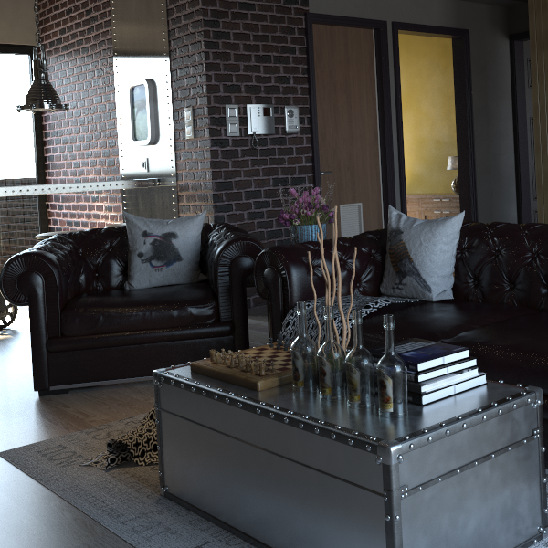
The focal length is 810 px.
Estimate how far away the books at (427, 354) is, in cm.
258.9
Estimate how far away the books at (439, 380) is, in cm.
258.2
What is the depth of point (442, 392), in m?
2.574
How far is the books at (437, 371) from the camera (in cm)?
259.0
